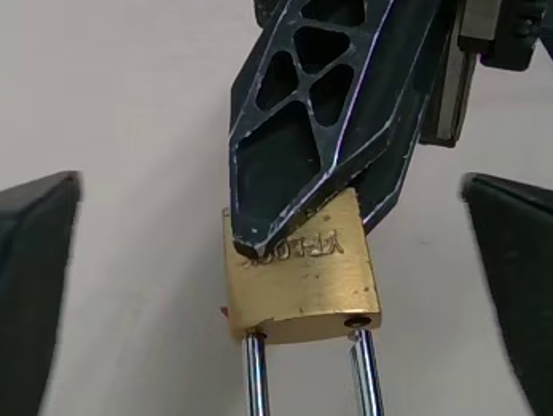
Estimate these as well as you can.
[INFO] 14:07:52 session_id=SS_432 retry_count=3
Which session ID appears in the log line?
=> SS_432
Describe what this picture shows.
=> A dark gripper with triangular cutouts holds a brass-coloured padlock with its shiny shackle pointing down, against a plain pale background.
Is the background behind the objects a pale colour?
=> Yes, the background is a plain pale grey.
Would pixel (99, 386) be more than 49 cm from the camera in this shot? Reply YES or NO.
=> NO
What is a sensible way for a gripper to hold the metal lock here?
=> Grip it firmly by the flat faces of its body, keeping clear of the shackle.
